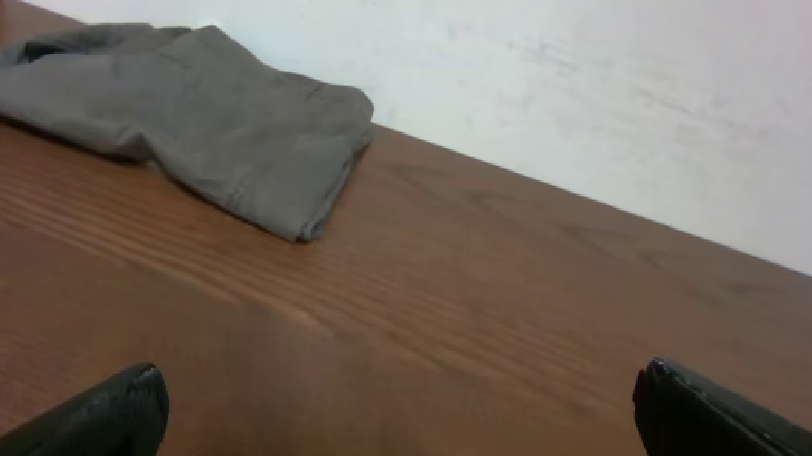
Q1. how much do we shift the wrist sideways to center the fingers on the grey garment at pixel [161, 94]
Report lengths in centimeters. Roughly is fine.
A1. 21 cm to the left

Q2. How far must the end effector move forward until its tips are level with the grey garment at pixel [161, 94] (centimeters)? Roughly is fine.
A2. 36 cm

